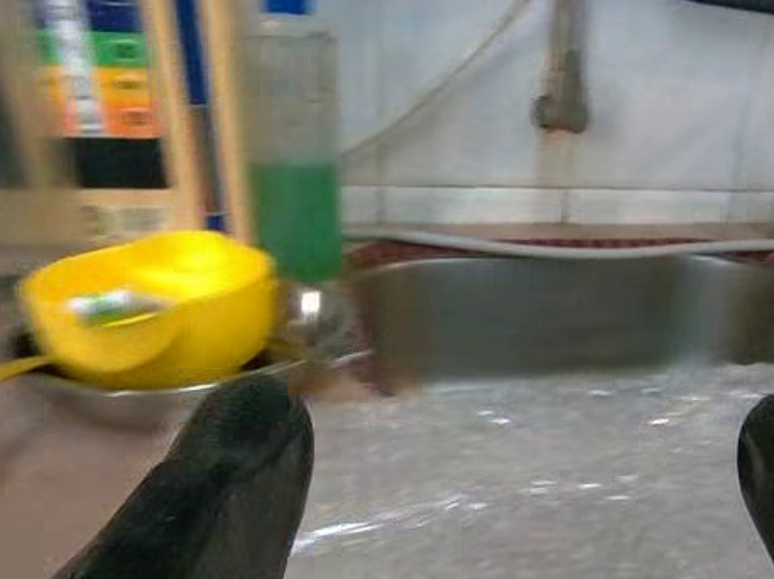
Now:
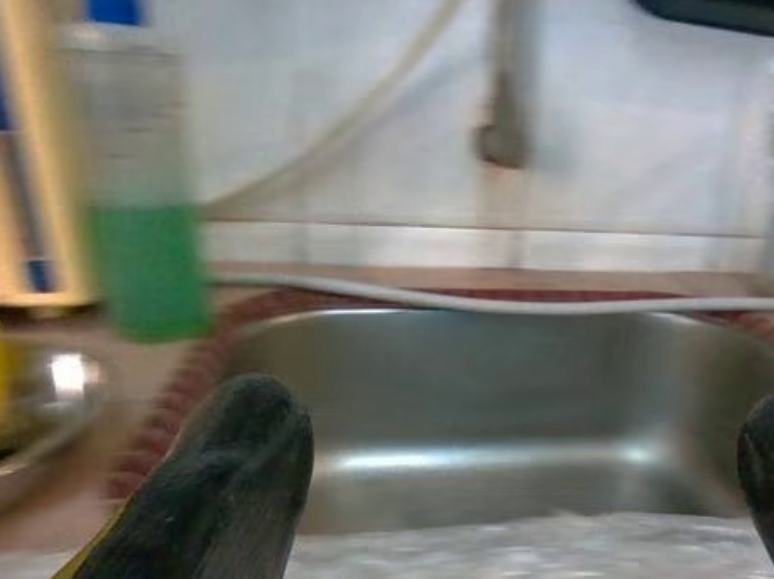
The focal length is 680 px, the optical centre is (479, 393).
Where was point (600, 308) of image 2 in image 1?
[649, 251]
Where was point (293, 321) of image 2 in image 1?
[396, 268]
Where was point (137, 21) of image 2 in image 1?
[305, 11]
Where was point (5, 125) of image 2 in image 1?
[201, 100]
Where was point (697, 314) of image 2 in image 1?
[728, 255]
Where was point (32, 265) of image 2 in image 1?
[212, 219]
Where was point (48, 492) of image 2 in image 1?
[317, 378]
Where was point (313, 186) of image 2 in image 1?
[396, 152]
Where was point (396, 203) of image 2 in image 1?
[466, 166]
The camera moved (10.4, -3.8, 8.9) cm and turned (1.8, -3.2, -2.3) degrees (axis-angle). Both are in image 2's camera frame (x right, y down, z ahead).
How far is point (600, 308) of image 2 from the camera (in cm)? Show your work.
Match in image 1: (649, 251)
Lens distortion: small
Corrected for the turn = (649, 251) rotated by (-1.8, 3.2, 2.3) degrees = (694, 279)
Disparity in x = 694 − 600 = 94 px
Pixels from centre = 694 − 479 = 215 px
Depth = (focal length × move right − pixels from centre × move ahead) ÷ disparity = (680 × 10.4 − 215 × 8.9) ÷ 94 = (7072 − 1913.5) ÷ 94 = 5158.5 ÷ 94 = 54.9 cm
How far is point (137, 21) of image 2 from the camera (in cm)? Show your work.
Match in image 1: (305, 11)
Lens distortion: small
Corrected for the turn = (305, 11) rotated by (-1.8, 3.2, 2.3) degrees = (362, 37)
Disparity in x = 362 − 137 = 225 px
Pixels from centre = 362 − 479 = -117 px
Depth = (focal length × move right − pixels from centre × move ahead) ÷ disparity = (680 × 10.4 − (-117) × 8.9) ÷ 225 = (7072 − (-1041.3)) ÷ 225 = 8113.3 ÷ 225 = 36.1 cm
